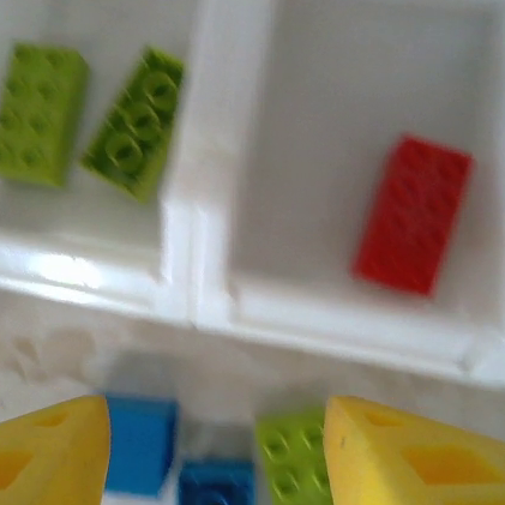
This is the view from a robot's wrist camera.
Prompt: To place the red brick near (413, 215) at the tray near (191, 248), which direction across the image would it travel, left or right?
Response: Left.

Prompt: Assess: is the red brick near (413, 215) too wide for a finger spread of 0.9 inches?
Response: Yes.

